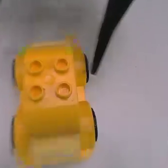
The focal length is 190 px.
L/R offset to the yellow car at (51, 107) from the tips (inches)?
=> 0.7 inches to the left or so.
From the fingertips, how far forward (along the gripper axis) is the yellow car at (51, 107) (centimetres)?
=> 2.5 centimetres more.
